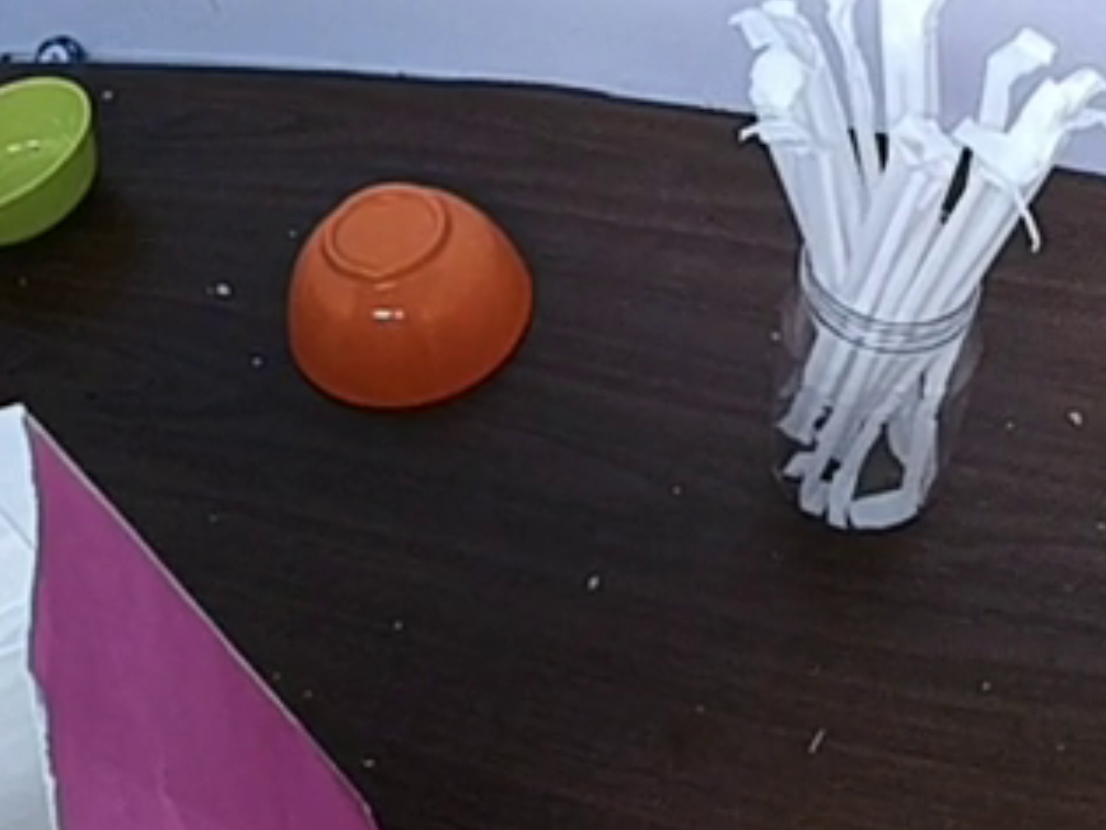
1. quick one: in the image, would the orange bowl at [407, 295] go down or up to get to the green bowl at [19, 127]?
up
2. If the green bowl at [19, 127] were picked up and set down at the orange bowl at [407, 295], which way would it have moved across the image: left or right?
right
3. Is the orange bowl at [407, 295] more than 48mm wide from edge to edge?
Yep.
